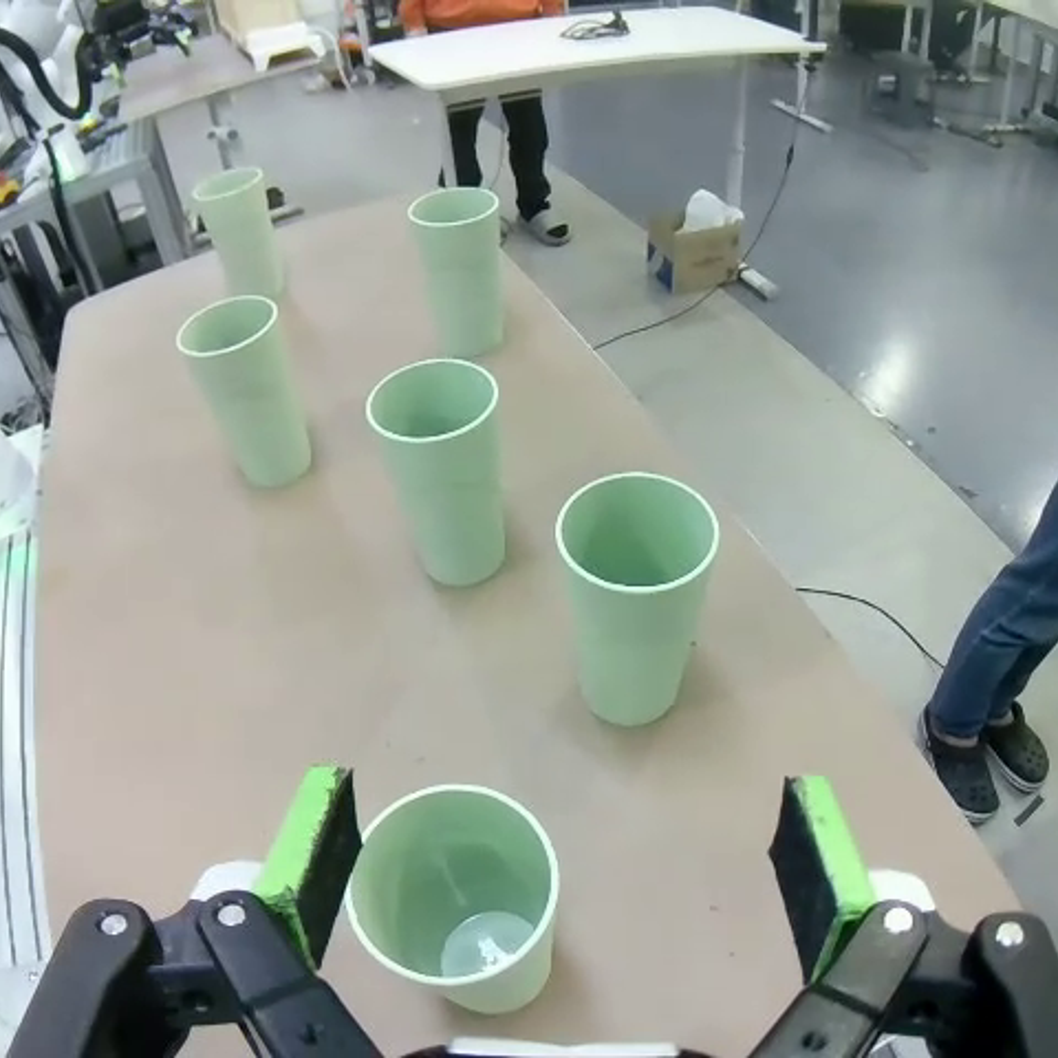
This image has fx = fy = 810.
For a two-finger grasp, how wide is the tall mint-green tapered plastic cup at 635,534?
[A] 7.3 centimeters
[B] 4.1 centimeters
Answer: [A] 7.3 centimeters
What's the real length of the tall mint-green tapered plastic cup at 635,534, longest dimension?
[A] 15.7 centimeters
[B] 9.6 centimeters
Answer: [A] 15.7 centimeters
